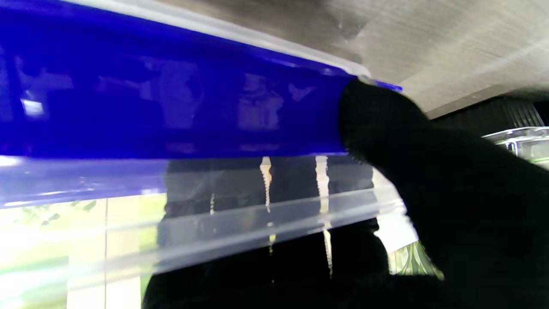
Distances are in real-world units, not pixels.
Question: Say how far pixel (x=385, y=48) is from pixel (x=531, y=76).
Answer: 5.4 inches

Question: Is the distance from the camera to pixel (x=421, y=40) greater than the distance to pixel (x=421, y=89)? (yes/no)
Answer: No

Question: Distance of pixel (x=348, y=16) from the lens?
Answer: 3.1 inches

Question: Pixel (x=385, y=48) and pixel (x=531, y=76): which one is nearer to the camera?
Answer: Pixel (x=385, y=48)

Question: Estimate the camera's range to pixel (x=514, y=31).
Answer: 3.9 inches

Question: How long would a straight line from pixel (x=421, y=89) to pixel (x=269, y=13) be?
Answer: 5.0 inches

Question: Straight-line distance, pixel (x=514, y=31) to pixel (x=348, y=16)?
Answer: 3.2 inches

